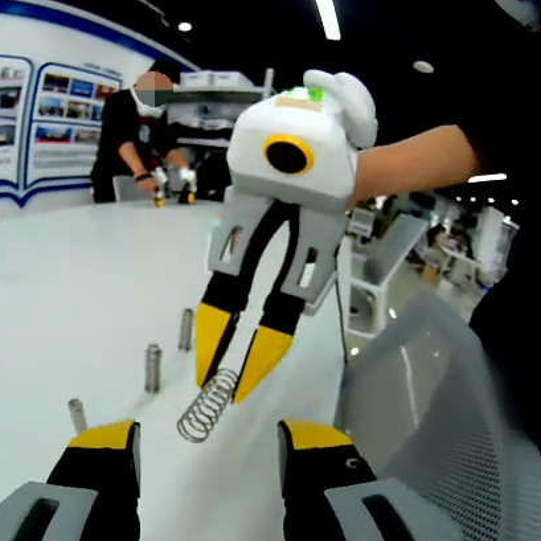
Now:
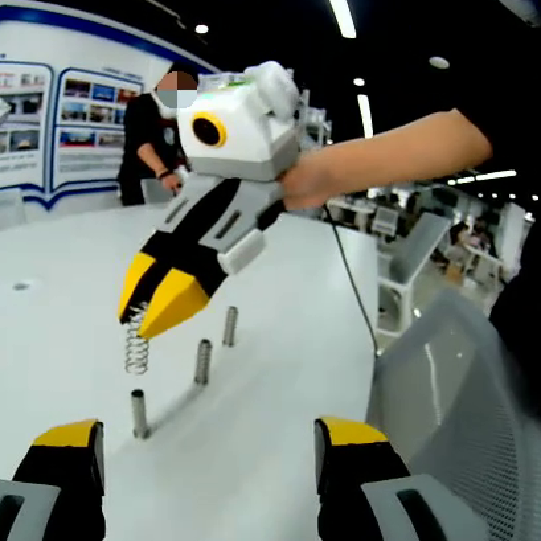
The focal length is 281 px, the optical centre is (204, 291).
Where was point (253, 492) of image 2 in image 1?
[207, 507]
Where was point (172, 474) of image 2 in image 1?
hidden
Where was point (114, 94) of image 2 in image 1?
[92, 90]
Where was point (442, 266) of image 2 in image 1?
[418, 267]
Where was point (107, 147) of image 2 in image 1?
[82, 143]
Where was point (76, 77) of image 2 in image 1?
[55, 72]
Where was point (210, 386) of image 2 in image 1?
[162, 394]
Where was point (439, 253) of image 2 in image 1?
[415, 254]
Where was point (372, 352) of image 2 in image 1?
[342, 353]
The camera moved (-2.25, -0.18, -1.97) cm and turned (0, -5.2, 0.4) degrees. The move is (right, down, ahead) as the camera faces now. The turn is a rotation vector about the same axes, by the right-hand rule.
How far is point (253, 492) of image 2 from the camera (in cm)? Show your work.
Match in image 1: (207, 507)
Lens distortion: too large to triangulate
Estimated depth ≈ 19.0 cm
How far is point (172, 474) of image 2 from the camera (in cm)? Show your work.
Match in image 1: hidden, so can't triangulate
Estimated depth ≈ 20.2 cm
